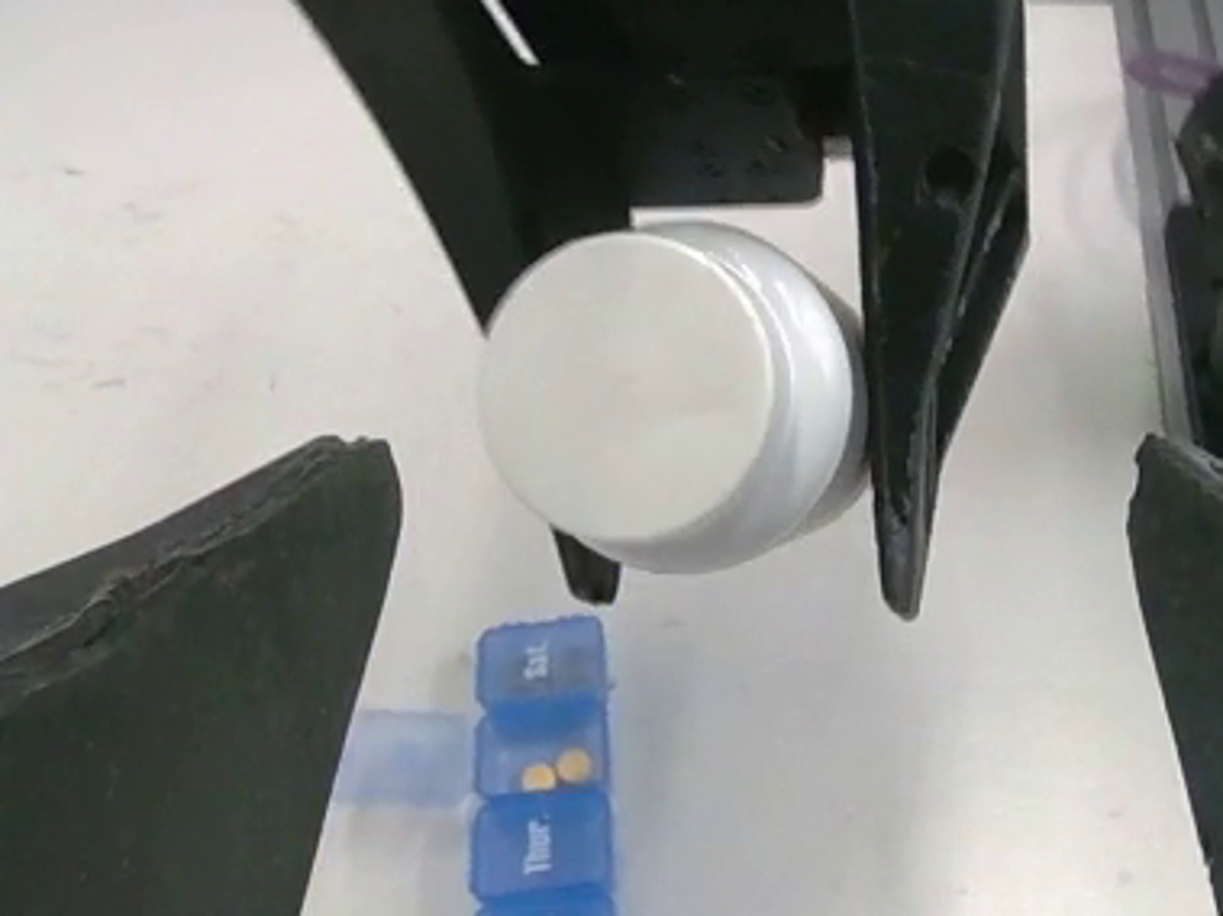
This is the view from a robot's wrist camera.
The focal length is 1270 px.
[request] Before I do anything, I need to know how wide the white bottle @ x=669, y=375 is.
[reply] 0.055 m
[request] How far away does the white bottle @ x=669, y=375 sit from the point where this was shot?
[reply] 0.159 m
